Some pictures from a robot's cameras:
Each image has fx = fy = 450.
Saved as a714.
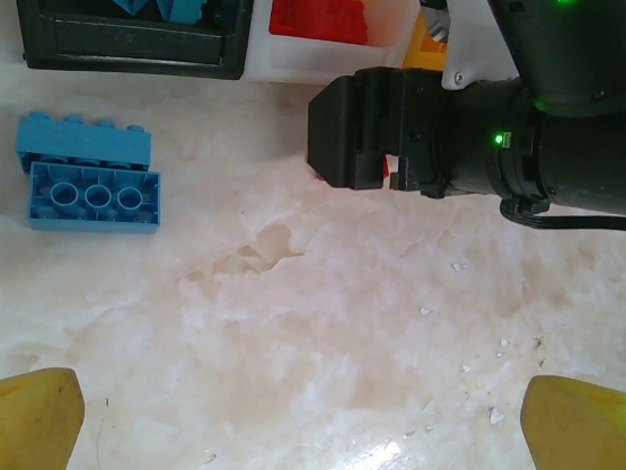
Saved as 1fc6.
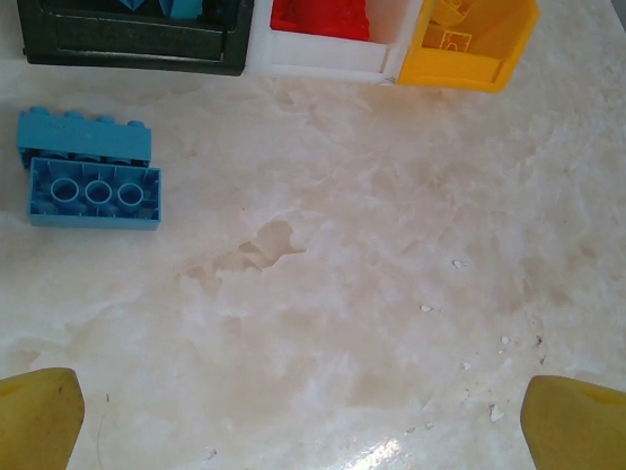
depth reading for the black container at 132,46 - 243 mm
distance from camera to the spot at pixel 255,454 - 254 mm
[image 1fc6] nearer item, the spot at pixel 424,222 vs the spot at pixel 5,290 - the spot at pixel 5,290
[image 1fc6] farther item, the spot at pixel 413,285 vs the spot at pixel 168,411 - the spot at pixel 413,285
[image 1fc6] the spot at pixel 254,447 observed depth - 254 mm
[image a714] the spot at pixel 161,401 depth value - 240 mm
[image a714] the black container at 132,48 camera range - 244 mm
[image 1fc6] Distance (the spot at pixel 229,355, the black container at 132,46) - 185 mm
